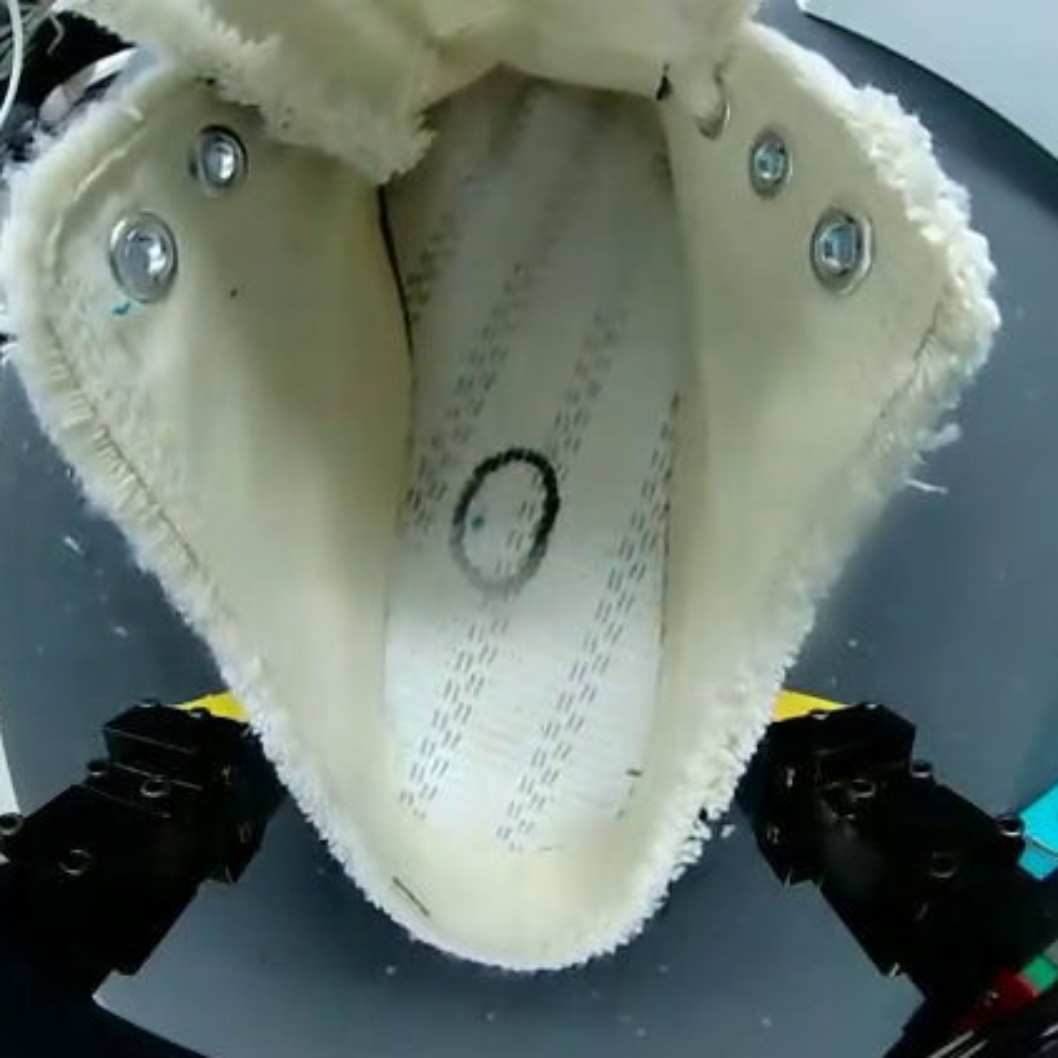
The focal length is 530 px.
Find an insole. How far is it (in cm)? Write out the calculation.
Pixel: (537, 231)
Edge pixels: (413, 463), (671, 464)
Apparent size = √((671 - 413)² + (464 - 463)²) = 258 px
Real size ≈ 6.0 cm
Depth = focal length · real size / apparent size = 530 · 6.0 / 258 = 12.3 cm
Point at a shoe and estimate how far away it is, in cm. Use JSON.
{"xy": [497, 319], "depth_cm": 12.4}
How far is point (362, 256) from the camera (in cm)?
9.7
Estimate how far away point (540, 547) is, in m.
0.118
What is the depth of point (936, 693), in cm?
12.2
